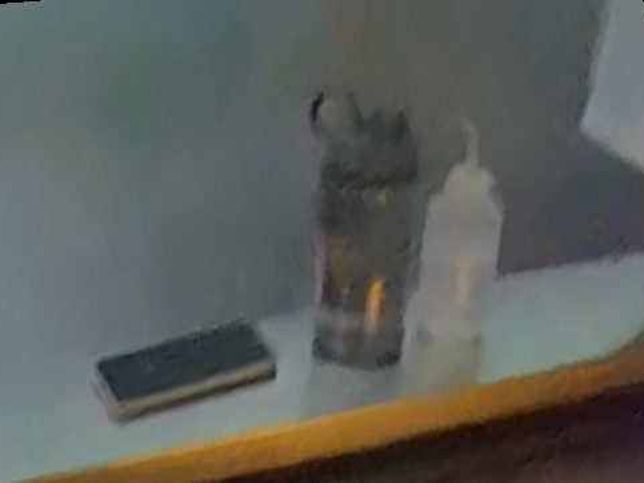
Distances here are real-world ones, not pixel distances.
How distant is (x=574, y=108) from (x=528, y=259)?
182 mm

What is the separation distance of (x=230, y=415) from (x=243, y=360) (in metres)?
0.072

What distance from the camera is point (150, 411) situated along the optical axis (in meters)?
0.792

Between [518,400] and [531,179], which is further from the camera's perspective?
[531,179]

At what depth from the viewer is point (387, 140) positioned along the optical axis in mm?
842

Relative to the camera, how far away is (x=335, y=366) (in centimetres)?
87.9

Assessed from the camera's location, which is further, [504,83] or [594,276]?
[594,276]

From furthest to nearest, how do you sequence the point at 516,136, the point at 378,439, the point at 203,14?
the point at 516,136, the point at 378,439, the point at 203,14

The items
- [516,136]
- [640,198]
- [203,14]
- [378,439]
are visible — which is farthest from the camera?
[640,198]

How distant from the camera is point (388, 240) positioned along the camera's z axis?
34.46 inches

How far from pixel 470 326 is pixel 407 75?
28.2cm

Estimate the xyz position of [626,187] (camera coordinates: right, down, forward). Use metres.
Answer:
(0.347, -0.062, 1.053)

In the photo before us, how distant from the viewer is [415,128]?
843 millimetres

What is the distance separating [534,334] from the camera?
1109mm

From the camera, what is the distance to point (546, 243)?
3.450 ft

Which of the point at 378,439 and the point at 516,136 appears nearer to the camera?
the point at 378,439

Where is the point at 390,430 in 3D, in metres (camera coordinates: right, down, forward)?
(0.062, 0.173, 0.834)

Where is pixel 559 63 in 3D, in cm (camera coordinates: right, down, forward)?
(24.3, -18.3, 94.1)

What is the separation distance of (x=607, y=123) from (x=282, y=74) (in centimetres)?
43.4

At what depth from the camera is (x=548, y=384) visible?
910 millimetres

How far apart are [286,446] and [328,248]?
0.626 feet

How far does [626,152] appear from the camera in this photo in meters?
1.033

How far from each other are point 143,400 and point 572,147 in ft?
1.755
